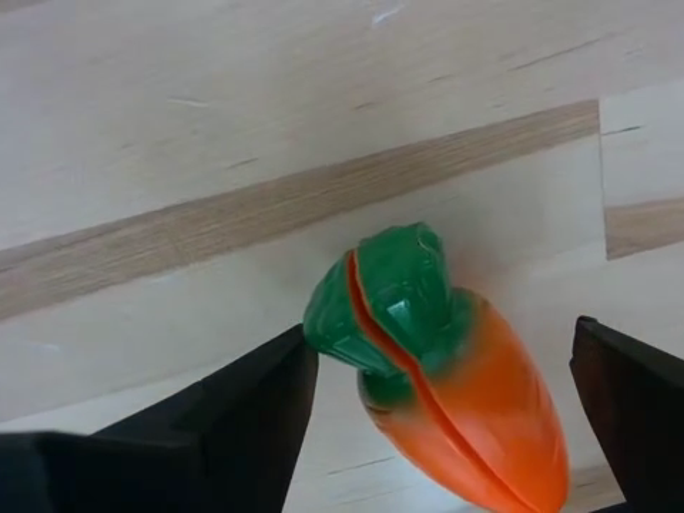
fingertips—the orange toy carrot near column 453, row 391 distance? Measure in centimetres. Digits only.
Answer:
1.5
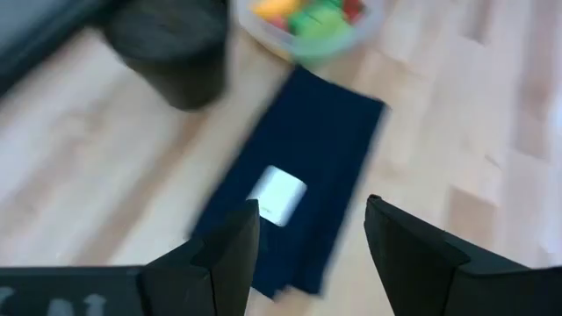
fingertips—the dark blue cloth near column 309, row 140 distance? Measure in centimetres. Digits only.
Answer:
19.7
